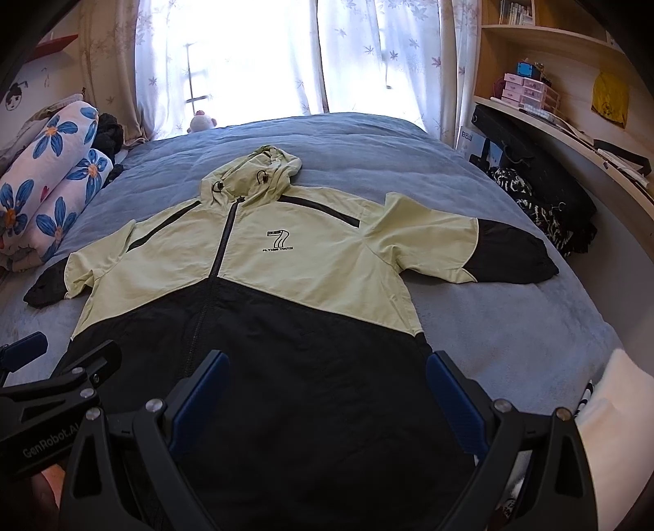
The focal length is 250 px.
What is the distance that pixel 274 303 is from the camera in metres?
0.309

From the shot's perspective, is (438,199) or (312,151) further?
(312,151)

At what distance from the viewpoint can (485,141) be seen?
36.18 inches

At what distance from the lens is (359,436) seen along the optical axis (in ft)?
0.624

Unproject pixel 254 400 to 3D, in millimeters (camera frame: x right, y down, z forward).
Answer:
(-72, 116, 216)

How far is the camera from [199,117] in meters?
1.063

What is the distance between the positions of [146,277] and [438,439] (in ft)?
1.531

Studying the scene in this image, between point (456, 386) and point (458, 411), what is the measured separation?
0.010 meters

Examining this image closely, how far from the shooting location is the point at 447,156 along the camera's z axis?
0.733 meters

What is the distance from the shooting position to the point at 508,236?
417mm

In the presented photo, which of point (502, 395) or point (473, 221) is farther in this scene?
point (473, 221)

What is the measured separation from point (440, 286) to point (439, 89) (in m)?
1.213

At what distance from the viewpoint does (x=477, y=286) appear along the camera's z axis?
342mm

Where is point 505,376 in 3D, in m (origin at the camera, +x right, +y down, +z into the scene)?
(0.218, 0.118, 0.233)

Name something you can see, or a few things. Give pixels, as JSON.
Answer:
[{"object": "curtained window", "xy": [254, 57]}]

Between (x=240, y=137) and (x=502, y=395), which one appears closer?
(x=502, y=395)

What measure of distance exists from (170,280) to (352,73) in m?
1.300

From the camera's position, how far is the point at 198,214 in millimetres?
470
